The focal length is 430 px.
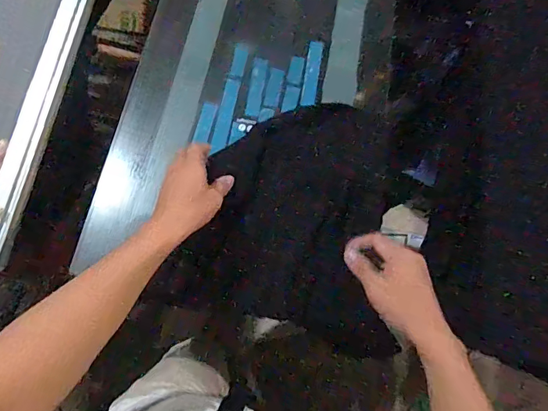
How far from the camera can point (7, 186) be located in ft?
1.85

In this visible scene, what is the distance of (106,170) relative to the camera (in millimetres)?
612

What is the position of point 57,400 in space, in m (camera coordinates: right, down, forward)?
(-0.199, 0.176, 0.389)

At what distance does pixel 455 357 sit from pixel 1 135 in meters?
0.65

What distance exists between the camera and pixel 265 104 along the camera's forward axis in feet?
2.19

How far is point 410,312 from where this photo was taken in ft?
1.60

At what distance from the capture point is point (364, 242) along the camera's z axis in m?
0.52

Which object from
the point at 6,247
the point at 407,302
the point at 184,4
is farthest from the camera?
the point at 184,4

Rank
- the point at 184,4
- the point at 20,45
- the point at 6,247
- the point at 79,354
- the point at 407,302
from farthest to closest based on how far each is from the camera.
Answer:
1. the point at 184,4
2. the point at 20,45
3. the point at 6,247
4. the point at 407,302
5. the point at 79,354

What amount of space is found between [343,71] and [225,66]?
0.20m

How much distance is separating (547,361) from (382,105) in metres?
0.39

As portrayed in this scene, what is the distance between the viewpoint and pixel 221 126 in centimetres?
65.5

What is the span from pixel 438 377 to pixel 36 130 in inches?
23.46

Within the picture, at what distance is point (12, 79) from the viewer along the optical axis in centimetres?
61.9

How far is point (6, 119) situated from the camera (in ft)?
1.98

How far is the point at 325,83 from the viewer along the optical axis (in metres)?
0.70

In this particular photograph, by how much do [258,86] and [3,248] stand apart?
44.4 centimetres

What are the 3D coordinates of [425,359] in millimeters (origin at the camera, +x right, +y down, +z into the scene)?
(154, 157, 473)

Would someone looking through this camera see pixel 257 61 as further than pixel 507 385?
Yes

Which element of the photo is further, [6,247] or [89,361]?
[6,247]

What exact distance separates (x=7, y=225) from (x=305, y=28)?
1.849 ft

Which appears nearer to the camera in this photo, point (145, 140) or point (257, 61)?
point (145, 140)

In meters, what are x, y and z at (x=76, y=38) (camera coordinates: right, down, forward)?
(-0.310, -0.264, 0.625)
